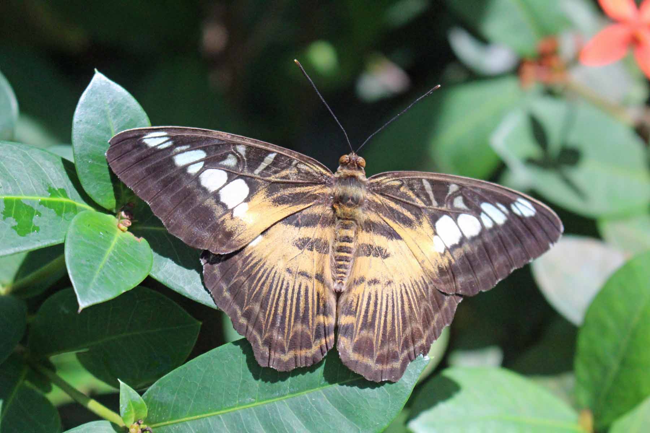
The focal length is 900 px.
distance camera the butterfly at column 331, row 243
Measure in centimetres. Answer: 21.3
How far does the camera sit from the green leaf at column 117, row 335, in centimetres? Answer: 19.1
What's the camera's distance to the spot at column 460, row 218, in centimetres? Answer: 20.7
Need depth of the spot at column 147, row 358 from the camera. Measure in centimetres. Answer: 19.0
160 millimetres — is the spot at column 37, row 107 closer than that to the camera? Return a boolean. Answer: False
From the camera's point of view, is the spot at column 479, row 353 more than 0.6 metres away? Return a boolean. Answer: False
